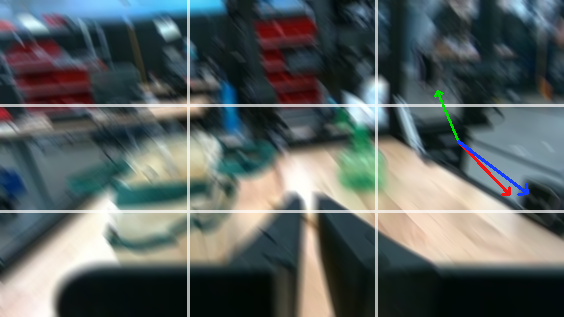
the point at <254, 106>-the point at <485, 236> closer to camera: the point at <485, 236>
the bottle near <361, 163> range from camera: 50 cm
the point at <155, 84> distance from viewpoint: 432 cm
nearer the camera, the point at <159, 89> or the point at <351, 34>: the point at <351, 34>
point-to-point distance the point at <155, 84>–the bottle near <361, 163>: 451 cm
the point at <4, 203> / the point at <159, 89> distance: 216 cm
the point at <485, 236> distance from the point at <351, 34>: 35 cm
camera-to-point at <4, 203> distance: 244 cm
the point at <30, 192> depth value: 236 cm
